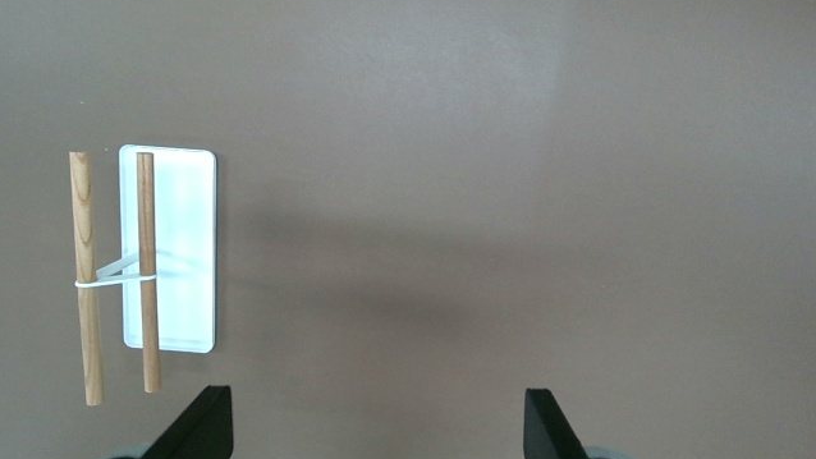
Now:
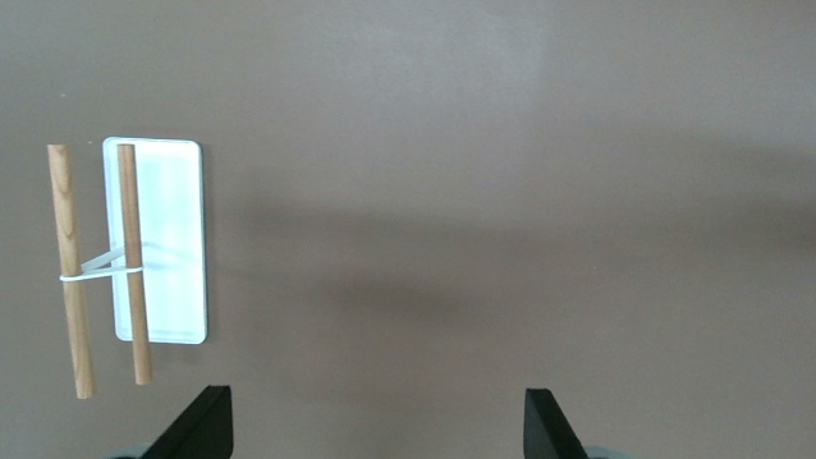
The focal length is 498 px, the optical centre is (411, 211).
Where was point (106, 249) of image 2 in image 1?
[118, 257]
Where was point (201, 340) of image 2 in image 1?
[209, 349]
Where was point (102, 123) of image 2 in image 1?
[120, 130]
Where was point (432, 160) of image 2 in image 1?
[445, 176]
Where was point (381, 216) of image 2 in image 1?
[393, 230]
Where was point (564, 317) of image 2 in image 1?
[572, 335]
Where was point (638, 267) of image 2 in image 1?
[647, 287]
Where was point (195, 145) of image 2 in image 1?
[210, 154]
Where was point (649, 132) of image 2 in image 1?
[659, 154]
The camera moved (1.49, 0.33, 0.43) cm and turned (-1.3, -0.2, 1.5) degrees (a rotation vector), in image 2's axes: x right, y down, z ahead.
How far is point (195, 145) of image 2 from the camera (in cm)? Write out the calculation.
In image 1: (210, 154)
Lens distortion: small
Without the rotation = (210, 154) rotated by (1.3, 0.2, -1.5) degrees = (210, 148)
Parallax in x = 210 - 195 = 15 px
Pixels from centre = 210 - 411 = -201 px
Depth = (focal length * move right - pixels from centre * move ahead) / parallax = (498 * 1.49 - (-201) * 0.43) / 15 = (742.02 - (-86.43)) / 15 = 828.45 / 15 = 55.2 cm
